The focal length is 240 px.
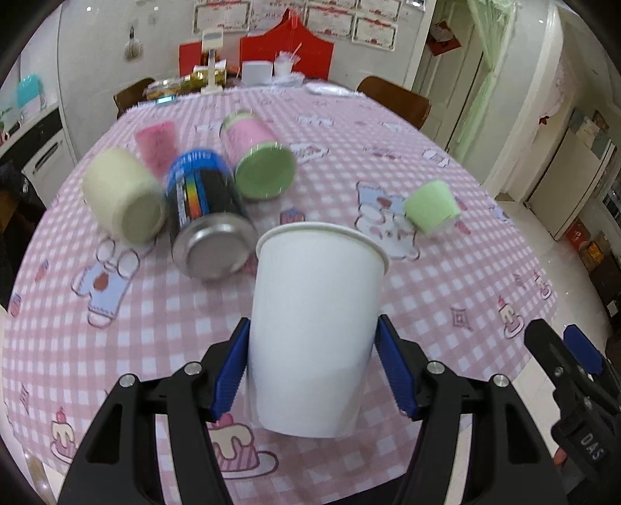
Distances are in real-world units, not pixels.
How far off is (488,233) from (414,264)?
0.184 m

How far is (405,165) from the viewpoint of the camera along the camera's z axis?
0.369m

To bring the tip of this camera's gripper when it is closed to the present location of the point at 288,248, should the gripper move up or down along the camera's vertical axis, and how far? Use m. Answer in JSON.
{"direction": "up", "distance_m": 0.039}

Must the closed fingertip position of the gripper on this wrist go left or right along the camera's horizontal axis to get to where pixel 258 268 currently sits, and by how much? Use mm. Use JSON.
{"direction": "left", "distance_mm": 25}

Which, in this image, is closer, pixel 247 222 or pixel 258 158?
pixel 247 222

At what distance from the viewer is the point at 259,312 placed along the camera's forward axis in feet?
0.327

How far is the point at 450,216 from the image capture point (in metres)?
0.217

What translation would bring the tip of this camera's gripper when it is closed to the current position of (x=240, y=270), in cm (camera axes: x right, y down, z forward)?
(-6.0, -2.6, 6.3)

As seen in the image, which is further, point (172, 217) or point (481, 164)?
point (481, 164)

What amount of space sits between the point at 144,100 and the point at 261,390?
928mm

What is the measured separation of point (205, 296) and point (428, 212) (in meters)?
0.229

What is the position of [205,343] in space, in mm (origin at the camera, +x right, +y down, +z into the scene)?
(-76, 59, 151)

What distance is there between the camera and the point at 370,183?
1.010 ft

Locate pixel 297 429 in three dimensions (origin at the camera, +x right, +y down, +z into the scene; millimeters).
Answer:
(-6, 65, 75)

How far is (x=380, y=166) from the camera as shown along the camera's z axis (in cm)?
34.8

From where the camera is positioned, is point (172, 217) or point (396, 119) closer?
point (172, 217)

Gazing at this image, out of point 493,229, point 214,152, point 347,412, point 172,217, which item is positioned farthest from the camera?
point 493,229

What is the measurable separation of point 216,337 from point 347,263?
115 millimetres

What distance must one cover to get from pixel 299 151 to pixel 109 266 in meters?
0.299

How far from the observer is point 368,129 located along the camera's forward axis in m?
0.459

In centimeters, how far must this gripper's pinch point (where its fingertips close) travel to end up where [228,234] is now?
7.7

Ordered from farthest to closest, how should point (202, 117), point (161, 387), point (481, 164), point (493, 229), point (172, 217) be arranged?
point (481, 164) > point (202, 117) > point (493, 229) > point (172, 217) > point (161, 387)

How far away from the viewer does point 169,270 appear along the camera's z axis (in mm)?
182

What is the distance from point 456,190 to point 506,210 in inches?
98.37

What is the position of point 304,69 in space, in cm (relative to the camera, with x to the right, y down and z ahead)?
(-3.5, -85.8, 82.8)

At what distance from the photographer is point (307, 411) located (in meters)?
0.077

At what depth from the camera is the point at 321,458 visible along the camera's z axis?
113 millimetres
